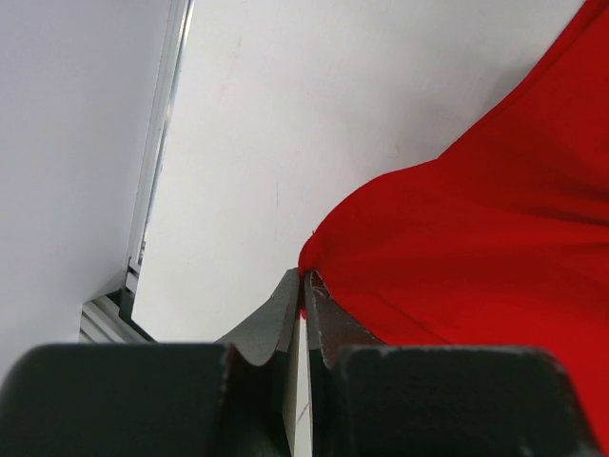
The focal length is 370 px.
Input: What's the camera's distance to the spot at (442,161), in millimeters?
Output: 197 mm
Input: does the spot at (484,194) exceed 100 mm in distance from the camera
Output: yes
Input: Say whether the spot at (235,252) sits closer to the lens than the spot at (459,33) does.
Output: no
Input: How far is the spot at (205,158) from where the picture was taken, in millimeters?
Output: 291 mm
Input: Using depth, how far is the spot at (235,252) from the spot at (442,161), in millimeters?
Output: 173 mm
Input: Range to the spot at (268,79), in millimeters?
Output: 247 mm
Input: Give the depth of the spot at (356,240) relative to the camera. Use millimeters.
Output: 223 mm
